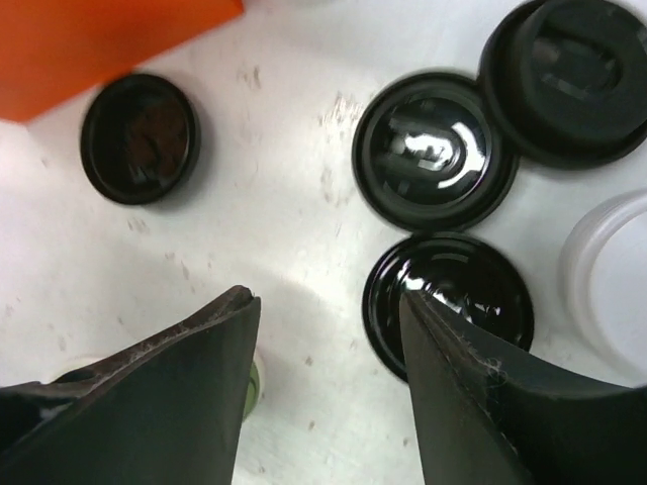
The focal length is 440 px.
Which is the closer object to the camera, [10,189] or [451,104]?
[451,104]

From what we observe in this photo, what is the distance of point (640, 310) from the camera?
0.588 ft

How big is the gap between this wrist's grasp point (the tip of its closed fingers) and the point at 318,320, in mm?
136

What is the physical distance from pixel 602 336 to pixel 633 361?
1.5cm

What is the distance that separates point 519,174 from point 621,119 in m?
0.056

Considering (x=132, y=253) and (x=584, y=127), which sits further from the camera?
(x=132, y=253)

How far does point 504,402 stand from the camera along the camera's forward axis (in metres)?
0.061

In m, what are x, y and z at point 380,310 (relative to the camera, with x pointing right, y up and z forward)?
(0.032, -0.038, 0.245)

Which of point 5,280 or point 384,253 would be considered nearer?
point 384,253

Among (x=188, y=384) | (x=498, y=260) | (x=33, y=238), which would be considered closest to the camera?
(x=188, y=384)

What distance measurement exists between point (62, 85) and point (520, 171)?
0.310 m

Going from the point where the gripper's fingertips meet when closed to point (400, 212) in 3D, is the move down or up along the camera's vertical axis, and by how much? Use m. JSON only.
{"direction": "up", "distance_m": 0.034}

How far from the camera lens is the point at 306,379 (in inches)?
11.29

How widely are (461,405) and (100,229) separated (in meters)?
0.323

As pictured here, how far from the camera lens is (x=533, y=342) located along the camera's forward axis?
24.1 centimetres

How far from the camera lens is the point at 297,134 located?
10.99 inches

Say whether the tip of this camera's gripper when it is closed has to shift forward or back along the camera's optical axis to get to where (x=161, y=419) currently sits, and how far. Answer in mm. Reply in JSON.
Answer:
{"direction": "back", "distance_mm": 78}

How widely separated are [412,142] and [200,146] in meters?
0.151

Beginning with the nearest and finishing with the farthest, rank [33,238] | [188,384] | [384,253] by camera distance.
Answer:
[188,384], [384,253], [33,238]

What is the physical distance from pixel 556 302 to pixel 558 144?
0.088 m

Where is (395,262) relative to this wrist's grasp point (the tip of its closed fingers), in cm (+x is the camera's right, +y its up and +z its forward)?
(3.8, 0.7, 8.9)

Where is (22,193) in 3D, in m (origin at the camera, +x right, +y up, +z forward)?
(-0.244, 0.040, 0.359)

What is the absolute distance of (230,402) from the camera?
117 millimetres

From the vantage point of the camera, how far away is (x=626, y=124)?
192 millimetres

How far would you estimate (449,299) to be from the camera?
0.769 feet

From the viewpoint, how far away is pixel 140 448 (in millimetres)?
64

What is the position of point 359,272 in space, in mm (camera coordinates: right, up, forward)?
(23, -18, 271)
